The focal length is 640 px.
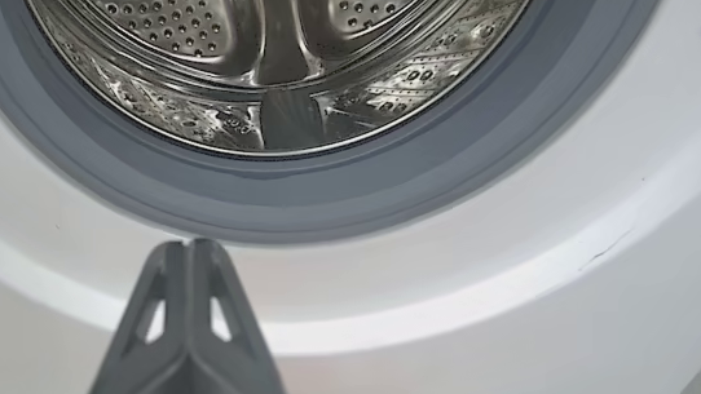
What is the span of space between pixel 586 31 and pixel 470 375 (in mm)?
234

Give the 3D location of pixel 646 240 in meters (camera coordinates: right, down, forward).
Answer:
(0.160, 0.025, 0.398)

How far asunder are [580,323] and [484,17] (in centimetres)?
34.3

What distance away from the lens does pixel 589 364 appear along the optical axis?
1.530 ft

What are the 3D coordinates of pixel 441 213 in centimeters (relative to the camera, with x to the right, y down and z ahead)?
(5.1, 1.0, 39.7)

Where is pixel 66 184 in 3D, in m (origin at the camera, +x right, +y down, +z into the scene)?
(-0.163, -0.008, 0.347)

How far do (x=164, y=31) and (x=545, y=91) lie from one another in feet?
1.56

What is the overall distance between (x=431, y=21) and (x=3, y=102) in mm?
505

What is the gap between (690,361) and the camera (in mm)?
479

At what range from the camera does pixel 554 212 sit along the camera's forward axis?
0.41 m

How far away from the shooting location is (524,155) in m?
0.38

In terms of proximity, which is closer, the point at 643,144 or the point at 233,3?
the point at 643,144

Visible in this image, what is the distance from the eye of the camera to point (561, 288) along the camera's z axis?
0.41m

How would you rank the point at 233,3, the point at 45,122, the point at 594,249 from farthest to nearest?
the point at 233,3
the point at 594,249
the point at 45,122

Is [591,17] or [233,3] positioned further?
[233,3]

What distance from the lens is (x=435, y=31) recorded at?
70.6 centimetres

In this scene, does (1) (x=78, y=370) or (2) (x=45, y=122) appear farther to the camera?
(1) (x=78, y=370)

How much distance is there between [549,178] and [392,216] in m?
0.09

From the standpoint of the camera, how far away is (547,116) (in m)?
0.36

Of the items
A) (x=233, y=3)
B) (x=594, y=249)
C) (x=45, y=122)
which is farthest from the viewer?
(x=233, y=3)

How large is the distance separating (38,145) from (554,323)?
33.1 cm

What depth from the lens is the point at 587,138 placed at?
38.0cm

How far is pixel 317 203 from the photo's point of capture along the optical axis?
1.257 feet
